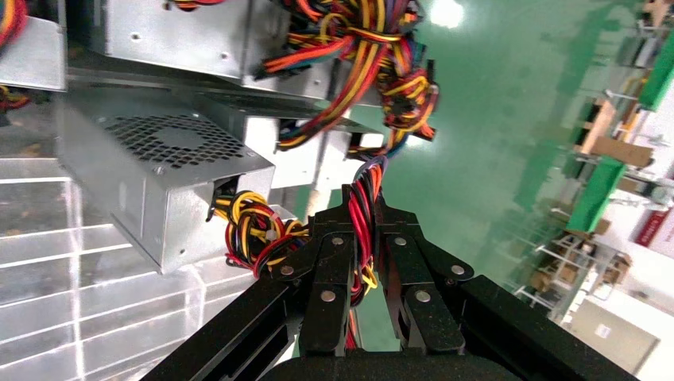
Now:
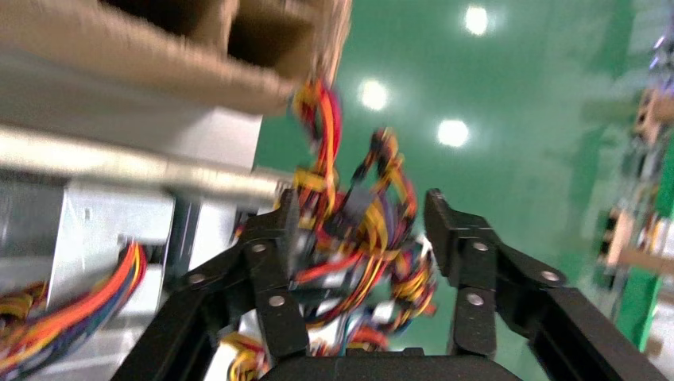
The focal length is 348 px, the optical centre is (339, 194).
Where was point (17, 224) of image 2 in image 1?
out of view
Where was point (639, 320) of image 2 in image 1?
[597, 200]
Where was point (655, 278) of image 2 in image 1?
[622, 164]
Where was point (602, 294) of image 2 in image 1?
[570, 179]
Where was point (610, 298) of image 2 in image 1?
[576, 182]
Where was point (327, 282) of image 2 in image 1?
[303, 95]
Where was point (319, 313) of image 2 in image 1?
[294, 130]
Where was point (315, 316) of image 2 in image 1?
[289, 133]
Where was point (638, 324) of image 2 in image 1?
[594, 207]
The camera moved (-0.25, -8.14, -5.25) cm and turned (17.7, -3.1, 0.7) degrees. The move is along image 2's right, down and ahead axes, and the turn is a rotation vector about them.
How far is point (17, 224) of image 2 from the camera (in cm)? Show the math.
In image 1: out of view, so can't triangulate
Depth ≈ 31.2 cm
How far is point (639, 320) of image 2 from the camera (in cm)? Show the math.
In image 1: (597, 200)
Lens distortion: small
Corrected for the turn = (597, 200) rotated by (-17.7, 3.1, -0.7) degrees = (644, 311)
Disparity in y = 311 − 320 = -9 px, too small to triangulate
Depth ≈ 335.7 cm
